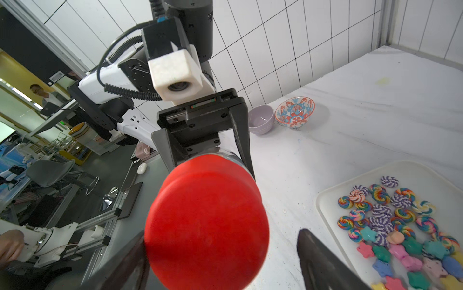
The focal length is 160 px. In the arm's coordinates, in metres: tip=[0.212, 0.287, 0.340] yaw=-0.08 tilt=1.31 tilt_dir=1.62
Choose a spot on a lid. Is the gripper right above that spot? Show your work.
Lid: pixel (207, 220)
Where the gripper would land: (226, 237)
Gap right in the picture ≈ 0.003 m
Gap up in the picture ≈ -0.003 m
Picture right, in the arm's axes = (cos(yaw), sin(yaw)) = (cos(-0.08), sin(-0.08)) = (0.997, -0.080)
Picture up, in the arm's axes = (-sin(yaw), cos(yaw)) = (0.080, 0.997)
Move = gap right × picture right + gap up × picture up = 0.003 × (0.997, -0.080) + (-0.003) × (0.080, 0.997) = (0.003, -0.003) m
Goal = tip + move = (0.212, 0.287) + (0.003, -0.003) = (0.215, 0.284) m
Length of the move = √(0.003² + (-0.003)²) = 0.004 m
Lined up (within 0.02 m)? 0.004 < 0.02, so yes
